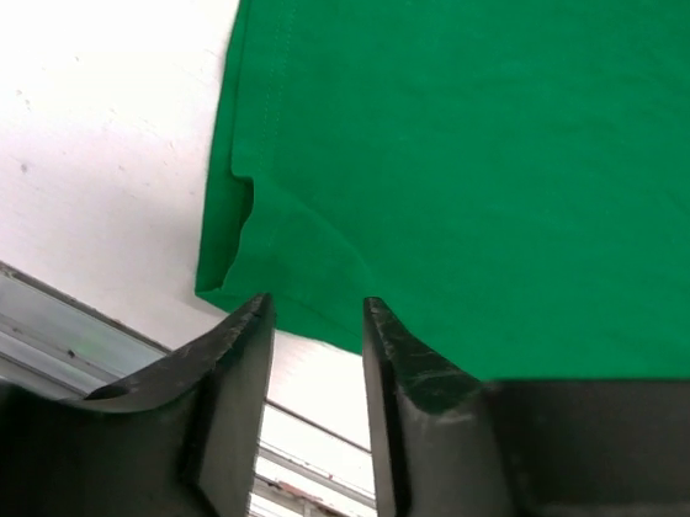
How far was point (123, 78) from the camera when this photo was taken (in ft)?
0.72

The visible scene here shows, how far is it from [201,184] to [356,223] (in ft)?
0.25

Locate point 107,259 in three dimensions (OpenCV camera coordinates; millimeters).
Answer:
(-115, 0, 231)

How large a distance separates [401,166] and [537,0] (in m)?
0.10

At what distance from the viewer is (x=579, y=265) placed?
0.25 m

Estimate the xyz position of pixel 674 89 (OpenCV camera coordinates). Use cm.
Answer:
(16.5, -8.5, 24.3)

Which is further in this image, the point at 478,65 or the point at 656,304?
the point at 656,304

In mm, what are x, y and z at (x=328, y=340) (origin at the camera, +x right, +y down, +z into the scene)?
(-8, 41, 244)

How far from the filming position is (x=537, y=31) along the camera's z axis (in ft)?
0.76

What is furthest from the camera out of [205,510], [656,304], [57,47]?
[656,304]

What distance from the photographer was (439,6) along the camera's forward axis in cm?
22.6

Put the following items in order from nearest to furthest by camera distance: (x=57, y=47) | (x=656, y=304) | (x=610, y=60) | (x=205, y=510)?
(x=205, y=510)
(x=57, y=47)
(x=610, y=60)
(x=656, y=304)

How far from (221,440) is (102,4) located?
8.34 inches

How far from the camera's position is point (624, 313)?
0.852ft

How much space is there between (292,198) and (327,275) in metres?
0.04

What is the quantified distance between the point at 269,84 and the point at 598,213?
17.7cm

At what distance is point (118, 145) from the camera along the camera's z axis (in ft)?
0.73

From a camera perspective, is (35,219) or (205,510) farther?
(35,219)

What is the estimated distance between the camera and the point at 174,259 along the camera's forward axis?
23.4 centimetres

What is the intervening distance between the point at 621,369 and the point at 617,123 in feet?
0.43

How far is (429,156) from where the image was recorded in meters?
0.24

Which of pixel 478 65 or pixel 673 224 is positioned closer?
pixel 478 65

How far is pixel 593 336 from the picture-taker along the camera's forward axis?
0.854 feet
